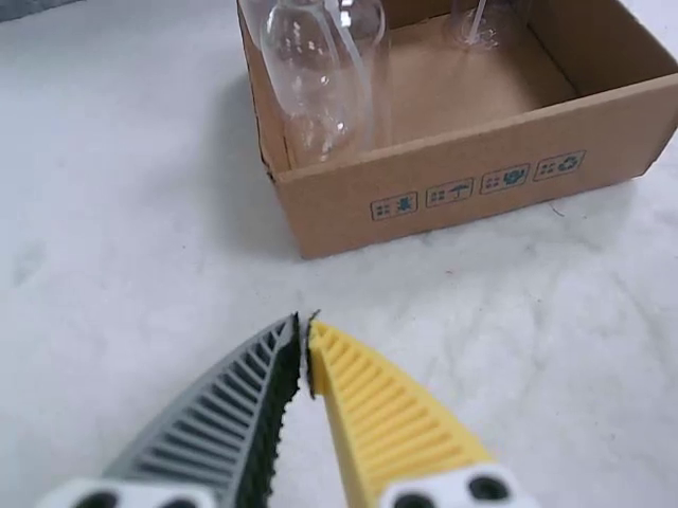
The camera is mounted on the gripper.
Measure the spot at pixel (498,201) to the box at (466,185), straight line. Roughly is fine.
~2cm
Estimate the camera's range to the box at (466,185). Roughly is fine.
~20cm
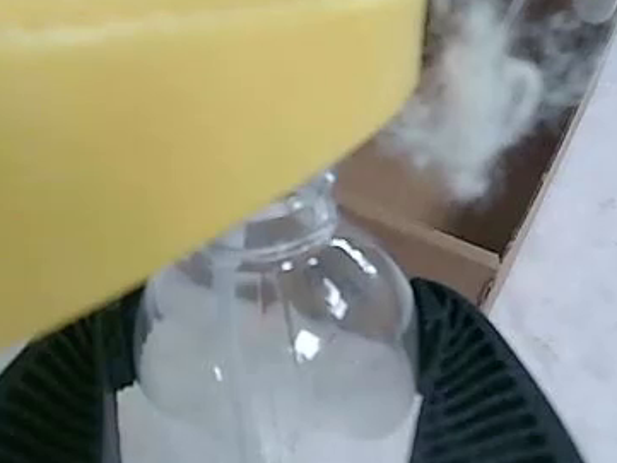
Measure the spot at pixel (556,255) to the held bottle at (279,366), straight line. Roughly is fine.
~19cm
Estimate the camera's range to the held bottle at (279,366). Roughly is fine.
~12cm
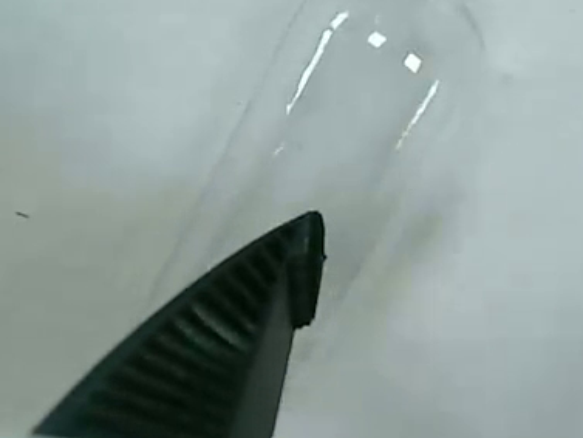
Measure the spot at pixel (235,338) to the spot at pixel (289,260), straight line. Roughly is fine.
~2cm
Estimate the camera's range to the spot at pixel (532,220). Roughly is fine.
~17cm
